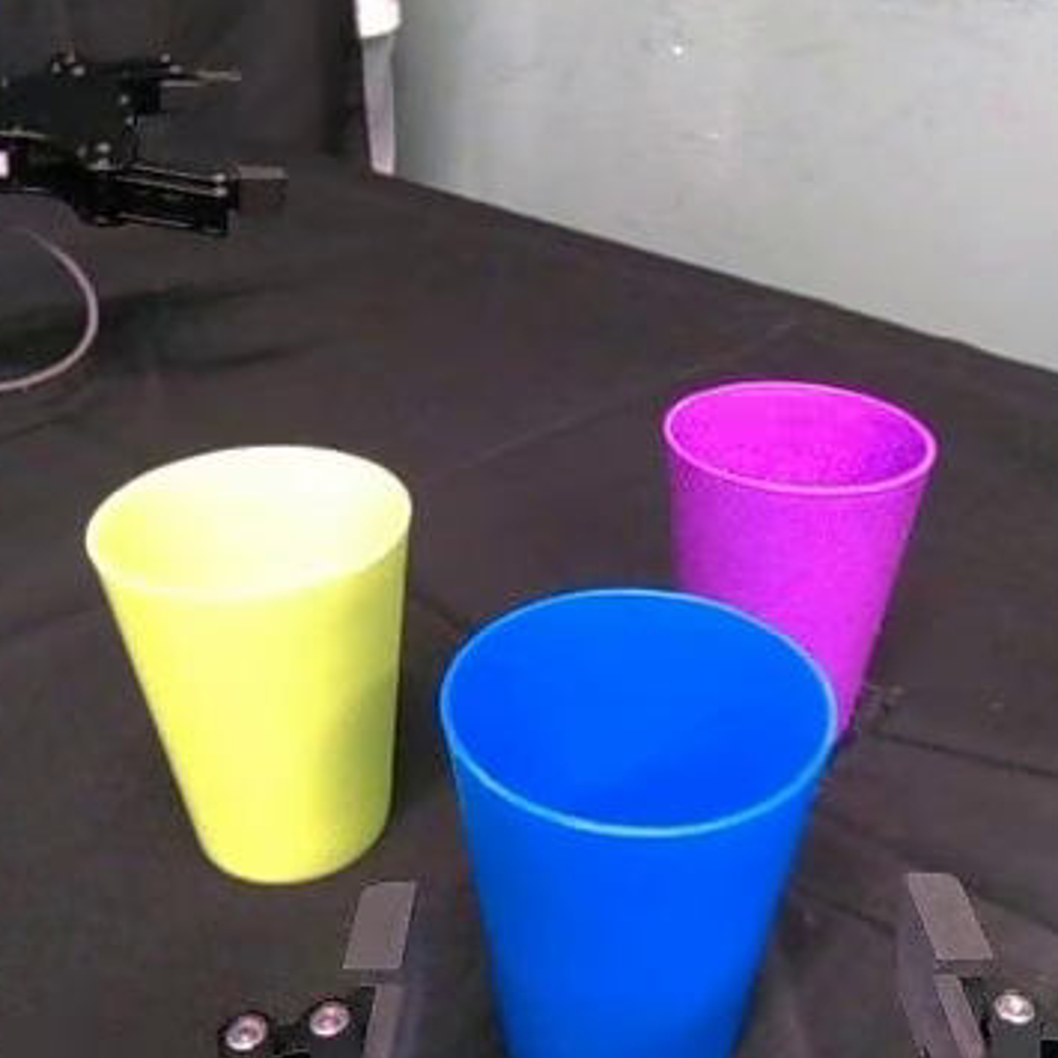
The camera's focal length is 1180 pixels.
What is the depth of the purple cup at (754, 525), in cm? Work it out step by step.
Actual size: about 5.6 cm
Edge pixels: (671, 499), (898, 572)
Size in the image = sqrt((898 - 671)^2 + (572 - 499)^2) = 238 px
Depth = focal length * actual size / size in the image = 1180 * 5.6 / 238 = 27.8 cm
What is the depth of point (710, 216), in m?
0.988
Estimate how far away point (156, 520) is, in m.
0.246
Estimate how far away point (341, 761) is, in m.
0.242
